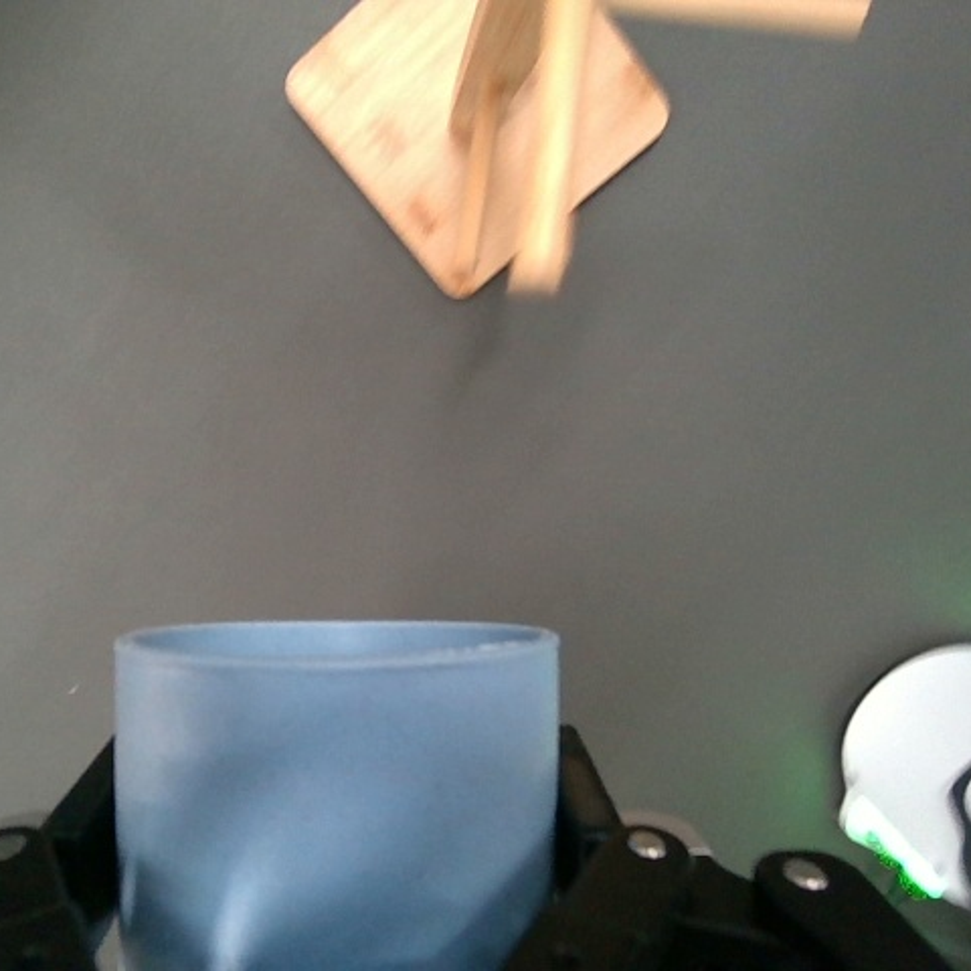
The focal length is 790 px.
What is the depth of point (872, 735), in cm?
51.7
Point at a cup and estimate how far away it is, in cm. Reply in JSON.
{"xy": [334, 783], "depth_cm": 11.1}
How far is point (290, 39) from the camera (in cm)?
44.0
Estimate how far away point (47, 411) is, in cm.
50.4
